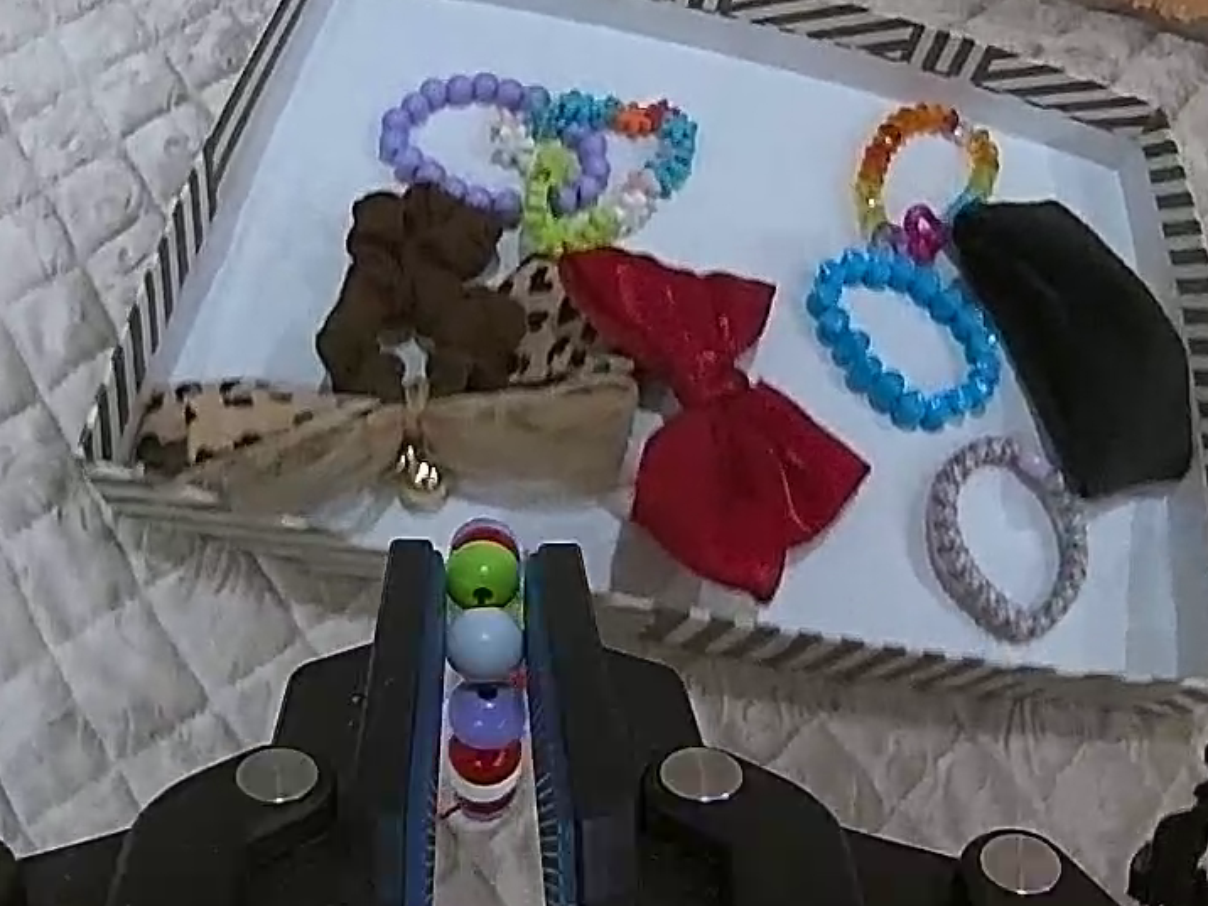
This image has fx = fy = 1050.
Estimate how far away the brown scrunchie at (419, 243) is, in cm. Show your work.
True size ≈ 5.1 cm
Edge pixels: (347, 277), (524, 327)
Size in the image = sqrt((524 - 347)^2 + (327 - 277)^2) = 184 px
Distance from the camera = focal length * true size / size in the image = 1050 * 5.1 / 184 = 29.1 cm
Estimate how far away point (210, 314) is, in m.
0.302
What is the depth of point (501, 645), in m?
0.116
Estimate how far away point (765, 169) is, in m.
0.344
